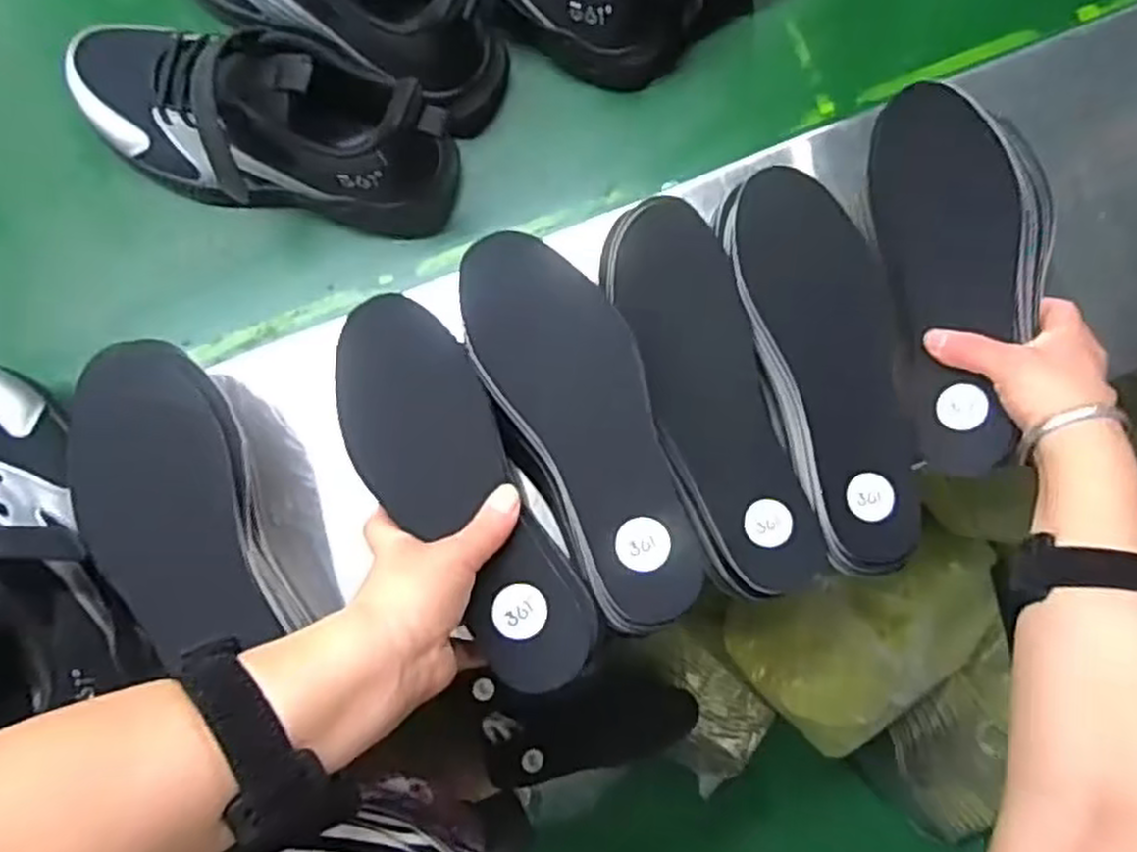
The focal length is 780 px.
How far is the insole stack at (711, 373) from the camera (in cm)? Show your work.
Edges: (640, 205), (788, 595)
True size parallel to the image plane ~ 24.5 cm
Size in pixels = sqrt((788 - 640)**2 + (595 - 205)**2) = 417 px
Depth = focal length * true size / size in pixels = 780 * 24.5 / 417 = 45.8 cm
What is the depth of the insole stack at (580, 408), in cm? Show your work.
Edges: (504, 231), (669, 624)
True size parallel to the image plane ~ 22.2 cm
Size in pixels = sqrt((669 - 504)**2 + (624 - 231)**2) = 426 px
Depth = focal length * true size / size in pixels = 780 * 22.2 / 426 = 40.6 cm
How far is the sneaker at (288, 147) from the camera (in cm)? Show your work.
Edges: (67, 85), (459, 159)
True size parallel to the image plane ~ 24.8 cm
Size in pixels = sqrt((459 - 67)**2 + (159 - 85)**2) = 399 px
Depth = focal length * true size / size in pixels = 780 * 24.8 / 399 = 48.5 cm
